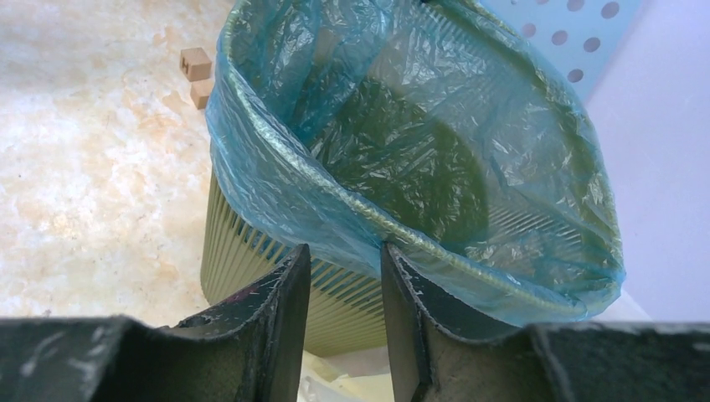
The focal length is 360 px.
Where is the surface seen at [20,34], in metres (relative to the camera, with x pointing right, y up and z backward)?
(-0.394, 0.198, -0.422)

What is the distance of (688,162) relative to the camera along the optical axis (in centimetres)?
46.4

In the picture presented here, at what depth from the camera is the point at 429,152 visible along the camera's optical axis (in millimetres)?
345

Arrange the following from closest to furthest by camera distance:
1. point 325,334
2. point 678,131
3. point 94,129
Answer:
point 325,334
point 94,129
point 678,131

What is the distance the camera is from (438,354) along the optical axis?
58mm

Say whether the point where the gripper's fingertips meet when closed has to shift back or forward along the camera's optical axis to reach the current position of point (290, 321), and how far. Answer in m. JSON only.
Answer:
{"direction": "back", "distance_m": 0.048}

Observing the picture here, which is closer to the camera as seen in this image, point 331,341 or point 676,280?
point 331,341

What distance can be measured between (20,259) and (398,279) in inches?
15.00

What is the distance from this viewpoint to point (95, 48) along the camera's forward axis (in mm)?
457

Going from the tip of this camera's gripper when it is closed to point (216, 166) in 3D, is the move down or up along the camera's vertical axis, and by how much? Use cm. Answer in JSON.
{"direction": "up", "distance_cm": 3.9}

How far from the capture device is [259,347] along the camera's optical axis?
68 millimetres

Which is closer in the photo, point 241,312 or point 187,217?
point 241,312

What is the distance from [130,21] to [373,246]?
1.810ft

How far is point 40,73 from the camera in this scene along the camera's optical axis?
16.16 inches

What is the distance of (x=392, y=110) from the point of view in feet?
1.09

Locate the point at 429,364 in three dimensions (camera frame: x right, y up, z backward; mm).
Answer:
(14, -30, -67)

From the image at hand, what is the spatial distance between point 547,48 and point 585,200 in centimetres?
35.2

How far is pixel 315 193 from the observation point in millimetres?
144

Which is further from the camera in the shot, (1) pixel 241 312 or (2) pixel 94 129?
(2) pixel 94 129

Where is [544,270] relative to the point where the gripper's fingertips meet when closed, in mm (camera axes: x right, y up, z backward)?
(136, -26, -102)

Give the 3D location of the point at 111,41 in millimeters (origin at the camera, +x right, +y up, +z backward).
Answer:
(-322, 214, -473)

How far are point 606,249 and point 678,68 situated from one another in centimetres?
39.4

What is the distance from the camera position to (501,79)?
11.66 inches

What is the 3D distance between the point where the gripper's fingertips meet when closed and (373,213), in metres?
0.02

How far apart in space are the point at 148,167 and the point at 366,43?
290 mm

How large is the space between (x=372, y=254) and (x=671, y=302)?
0.57 metres

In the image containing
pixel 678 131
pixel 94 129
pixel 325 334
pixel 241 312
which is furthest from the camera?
pixel 678 131
